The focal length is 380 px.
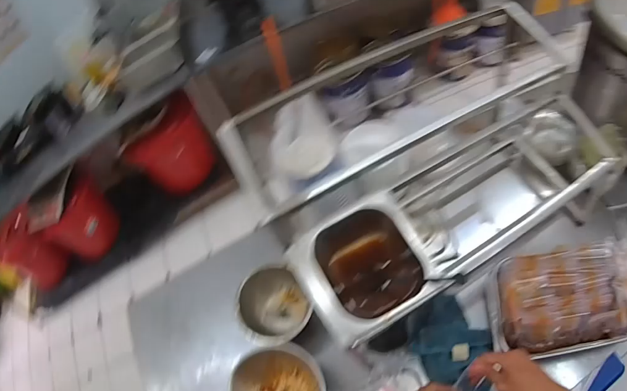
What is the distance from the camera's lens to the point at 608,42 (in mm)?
638

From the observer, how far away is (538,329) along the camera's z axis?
54.5cm

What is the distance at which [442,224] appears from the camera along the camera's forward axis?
815 mm

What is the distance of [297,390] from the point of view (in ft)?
2.263

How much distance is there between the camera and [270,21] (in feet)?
5.048

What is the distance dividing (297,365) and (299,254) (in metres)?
0.296

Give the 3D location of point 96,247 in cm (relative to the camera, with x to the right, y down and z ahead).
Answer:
(-130.7, 29.1, 196.0)

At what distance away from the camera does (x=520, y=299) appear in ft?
1.874

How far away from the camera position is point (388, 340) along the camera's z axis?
0.647 meters

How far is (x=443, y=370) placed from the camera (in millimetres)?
610

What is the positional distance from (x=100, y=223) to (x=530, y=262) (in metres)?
2.068

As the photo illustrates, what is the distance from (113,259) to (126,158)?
67.9 cm

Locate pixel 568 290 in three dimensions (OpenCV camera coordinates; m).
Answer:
(0.466, 0.183, 0.571)

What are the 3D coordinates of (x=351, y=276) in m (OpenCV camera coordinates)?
(0.060, 0.134, 0.618)

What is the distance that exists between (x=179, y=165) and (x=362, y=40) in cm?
120.7

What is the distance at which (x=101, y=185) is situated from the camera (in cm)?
182.4
